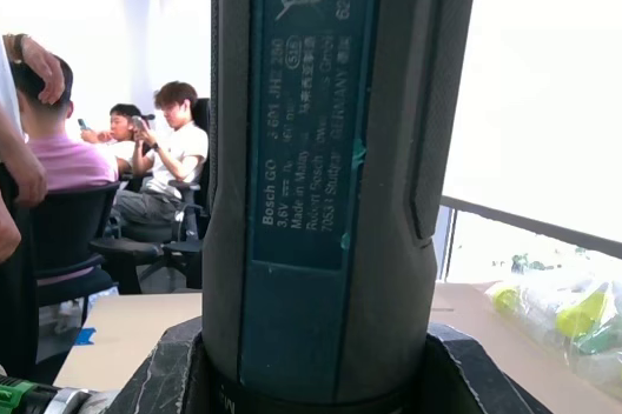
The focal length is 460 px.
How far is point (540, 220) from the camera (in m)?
0.89
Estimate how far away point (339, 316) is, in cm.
6.5
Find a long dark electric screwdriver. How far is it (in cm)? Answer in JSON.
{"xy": [330, 153], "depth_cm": 6.0}
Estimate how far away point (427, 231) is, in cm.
6.5
